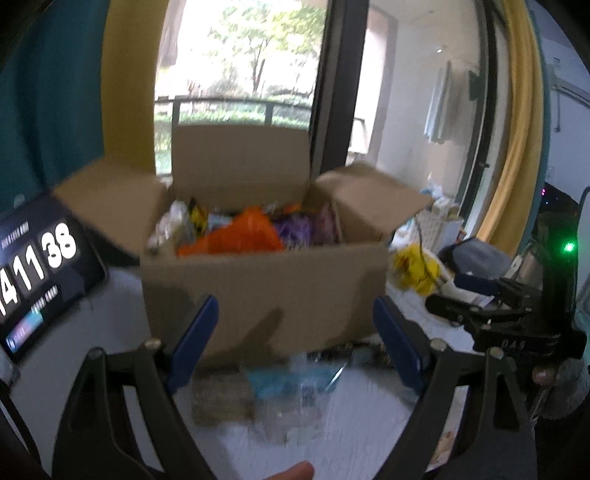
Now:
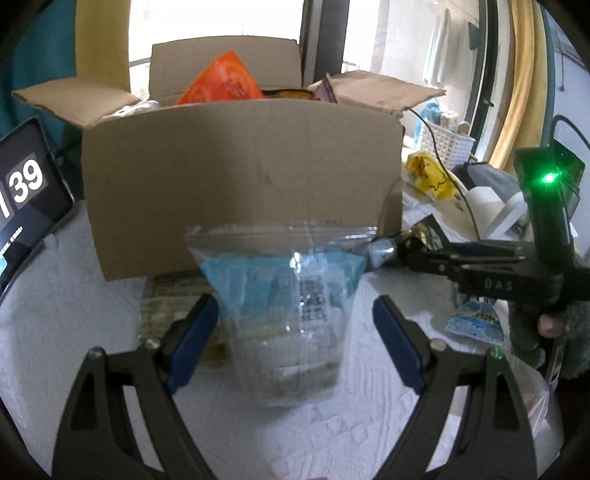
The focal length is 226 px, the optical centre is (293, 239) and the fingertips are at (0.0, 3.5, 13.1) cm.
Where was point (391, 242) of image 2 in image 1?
[369, 348]
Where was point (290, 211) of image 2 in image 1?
[298, 329]
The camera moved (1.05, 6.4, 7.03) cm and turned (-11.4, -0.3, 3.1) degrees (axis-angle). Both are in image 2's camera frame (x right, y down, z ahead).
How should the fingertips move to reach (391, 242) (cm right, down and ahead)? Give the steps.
Match in image 1: (369, 348)
Lens distortion: too large to triangulate
Depth by eye ≈ 18.2 cm
Right of the camera ≈ 8.5 cm
Down from the camera ≈ 0.2 cm
From the fingertips = (right, down, depth) − fingertips = (8.5, 0.2, 18.2) − (0.0, 3.5, 13.1) = (8.5, -3.3, 5.1) cm
Between the fingers? no
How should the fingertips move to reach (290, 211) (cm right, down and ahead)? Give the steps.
Match in image 1: (298, 329)
Lens distortion: too large to triangulate
Depth by eye ≈ 15.5 cm
Right of the camera = (x − centre x) × depth / focal length = (290 − 293) × 15.5 / 226 = -0.2 cm
Down from the camera = (y − centre y) × depth / focal length = (211 − 239) × 15.5 / 226 = -1.9 cm
From the fingertips = (right, down, depth) − fingertips = (-0.2, -1.9, 15.5) − (0.0, 3.5, 13.1) = (-0.2, -5.4, 2.4) cm
Between the fingers? no
